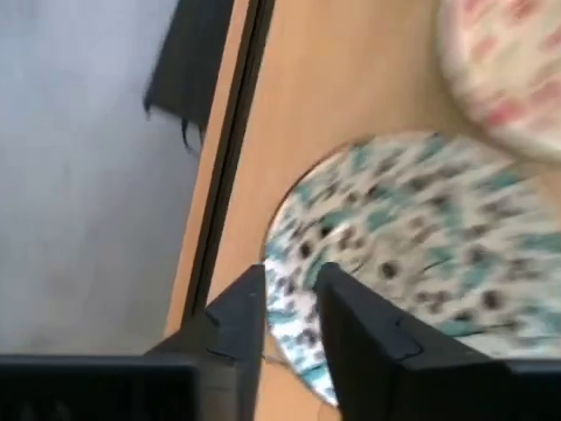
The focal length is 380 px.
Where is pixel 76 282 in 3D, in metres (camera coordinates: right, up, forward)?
(-0.671, -0.237, 1.200)

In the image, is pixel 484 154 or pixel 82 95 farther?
pixel 82 95

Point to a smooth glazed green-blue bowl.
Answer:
(430,253)

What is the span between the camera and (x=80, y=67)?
1159 mm

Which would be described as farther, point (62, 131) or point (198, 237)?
point (62, 131)

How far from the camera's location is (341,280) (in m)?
0.091

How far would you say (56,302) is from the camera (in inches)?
47.97

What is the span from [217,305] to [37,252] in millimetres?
1406

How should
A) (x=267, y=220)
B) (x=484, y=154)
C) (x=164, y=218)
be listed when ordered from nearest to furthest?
1. (x=484, y=154)
2. (x=267, y=220)
3. (x=164, y=218)

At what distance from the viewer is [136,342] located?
1153 millimetres

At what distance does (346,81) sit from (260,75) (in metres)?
0.053

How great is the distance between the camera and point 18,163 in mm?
1215

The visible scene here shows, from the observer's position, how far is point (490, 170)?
0.206 m

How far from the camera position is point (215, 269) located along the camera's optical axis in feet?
0.806

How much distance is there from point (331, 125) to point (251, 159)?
0.175ft

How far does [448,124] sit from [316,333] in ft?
0.465

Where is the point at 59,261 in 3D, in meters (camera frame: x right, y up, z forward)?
(-0.736, -0.169, 1.209)

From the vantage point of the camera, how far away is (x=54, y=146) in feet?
3.903
